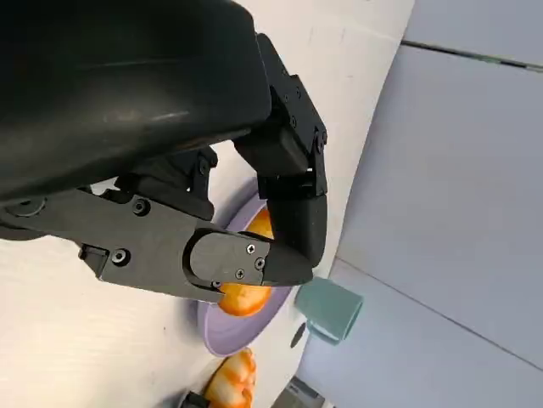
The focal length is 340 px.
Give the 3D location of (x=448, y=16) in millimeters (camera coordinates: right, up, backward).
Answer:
(231, 254, -443)

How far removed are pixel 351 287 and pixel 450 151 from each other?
12.15 inches

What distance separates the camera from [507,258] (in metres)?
0.475

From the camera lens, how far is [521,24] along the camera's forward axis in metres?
0.402

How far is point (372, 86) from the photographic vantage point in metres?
0.464

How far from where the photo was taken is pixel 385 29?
41.4cm

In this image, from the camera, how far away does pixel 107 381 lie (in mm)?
231

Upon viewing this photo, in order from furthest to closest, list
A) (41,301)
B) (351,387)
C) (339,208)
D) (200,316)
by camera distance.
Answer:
(351,387), (339,208), (200,316), (41,301)

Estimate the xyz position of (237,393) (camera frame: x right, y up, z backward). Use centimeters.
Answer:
(-4.5, -21.9, -38.4)

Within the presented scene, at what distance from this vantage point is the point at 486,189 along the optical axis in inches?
18.42

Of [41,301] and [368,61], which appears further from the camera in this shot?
[368,61]

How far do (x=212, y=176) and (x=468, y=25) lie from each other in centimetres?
41.2

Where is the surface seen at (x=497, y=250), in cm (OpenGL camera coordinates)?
(32.1, -6.5, -47.9)

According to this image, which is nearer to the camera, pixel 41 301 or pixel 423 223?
pixel 41 301

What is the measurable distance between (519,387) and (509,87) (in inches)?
17.57

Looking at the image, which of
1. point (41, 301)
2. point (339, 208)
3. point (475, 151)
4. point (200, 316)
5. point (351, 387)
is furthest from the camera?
point (351, 387)

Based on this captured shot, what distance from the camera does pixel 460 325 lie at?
0.542m

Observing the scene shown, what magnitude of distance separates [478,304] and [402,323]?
135mm

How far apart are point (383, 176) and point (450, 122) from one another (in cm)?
12.6

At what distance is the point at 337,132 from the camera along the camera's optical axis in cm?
42.0

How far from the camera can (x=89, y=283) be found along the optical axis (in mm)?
186

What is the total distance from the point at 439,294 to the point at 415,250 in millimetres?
83

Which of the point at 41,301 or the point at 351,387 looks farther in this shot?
the point at 351,387
